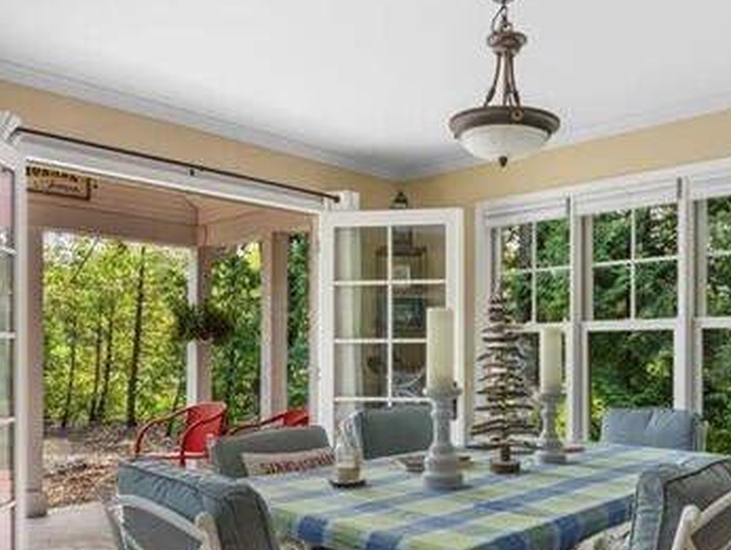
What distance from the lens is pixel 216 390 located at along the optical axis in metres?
8.29

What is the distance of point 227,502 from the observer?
1412 millimetres

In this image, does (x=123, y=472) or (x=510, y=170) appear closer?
(x=123, y=472)

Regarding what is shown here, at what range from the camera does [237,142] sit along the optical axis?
4.34 metres

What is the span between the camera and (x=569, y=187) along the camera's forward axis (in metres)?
4.27

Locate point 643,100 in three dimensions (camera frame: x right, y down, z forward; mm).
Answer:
(1459, -907, 3712)

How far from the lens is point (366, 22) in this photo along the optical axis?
293 cm

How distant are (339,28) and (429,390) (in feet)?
5.31

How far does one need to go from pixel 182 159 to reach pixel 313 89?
0.88 m

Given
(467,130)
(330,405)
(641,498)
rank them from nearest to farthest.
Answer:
(641,498) → (467,130) → (330,405)

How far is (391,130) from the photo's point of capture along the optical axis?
4311 mm

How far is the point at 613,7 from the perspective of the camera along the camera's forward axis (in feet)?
8.96

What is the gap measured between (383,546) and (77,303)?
7.74m

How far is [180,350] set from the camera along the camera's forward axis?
892cm

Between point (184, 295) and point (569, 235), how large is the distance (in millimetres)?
5590

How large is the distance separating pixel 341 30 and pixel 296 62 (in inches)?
16.1

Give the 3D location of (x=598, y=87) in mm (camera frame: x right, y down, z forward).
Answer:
(1168, -924, 3552)

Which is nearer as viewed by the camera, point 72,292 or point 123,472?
point 123,472

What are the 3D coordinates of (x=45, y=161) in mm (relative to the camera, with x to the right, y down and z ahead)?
(-1481, -517, 3527)

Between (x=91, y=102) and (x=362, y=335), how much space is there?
204cm

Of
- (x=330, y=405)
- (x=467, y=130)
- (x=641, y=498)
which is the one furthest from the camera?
(x=330, y=405)

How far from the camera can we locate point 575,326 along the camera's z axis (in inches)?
167

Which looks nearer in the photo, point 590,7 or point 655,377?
point 590,7
